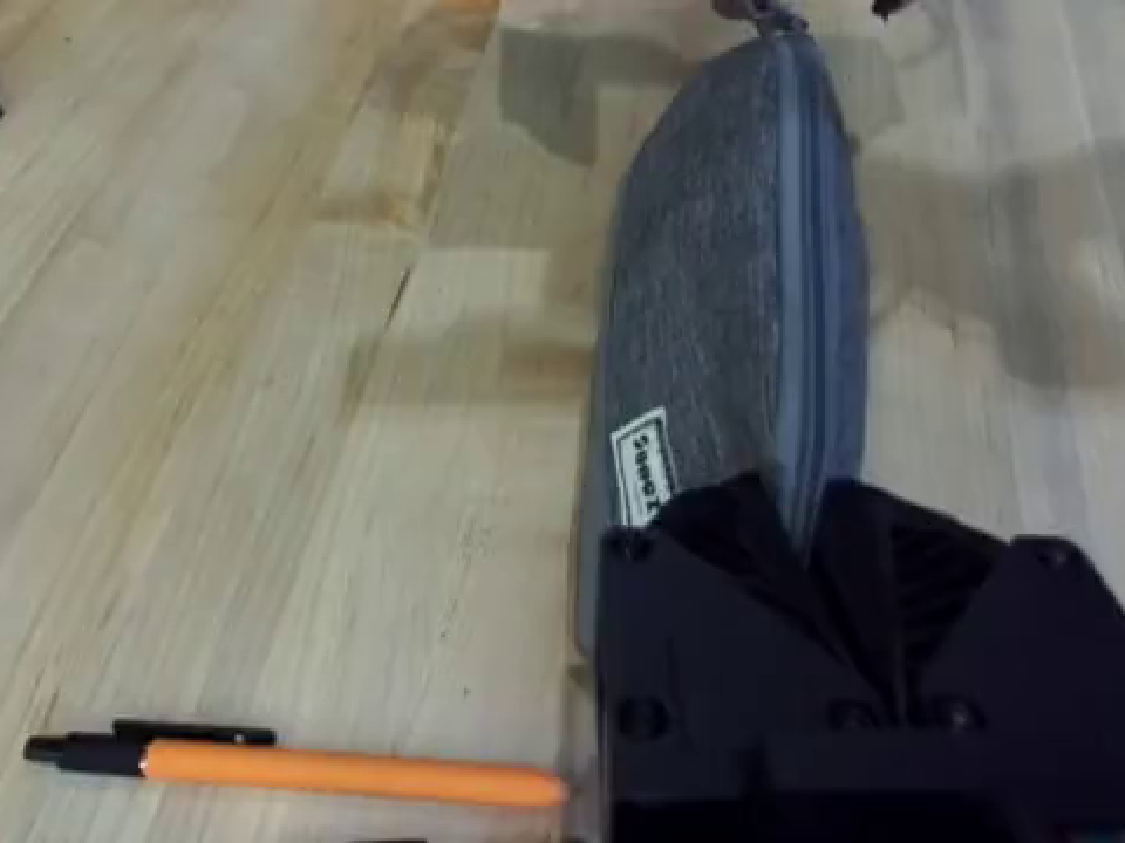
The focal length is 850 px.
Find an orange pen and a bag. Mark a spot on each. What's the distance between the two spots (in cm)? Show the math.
Orange pen: at (191, 752), depth ≈ 22.7 cm
Bag: at (737, 284), depth ≈ 21.9 cm
Difference across the image ≈ 19.0 cm
Depth difference = 22.7 − 21.9 = 0.8 cm
Straight-line distance = √(difference across the image² + depth difference²) = √(19.0² + 0.8²) = 19.0 cm
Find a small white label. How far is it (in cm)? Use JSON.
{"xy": [643, 446], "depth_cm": 23.0}
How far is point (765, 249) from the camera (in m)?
0.215
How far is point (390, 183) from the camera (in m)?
0.356
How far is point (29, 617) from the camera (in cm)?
25.5
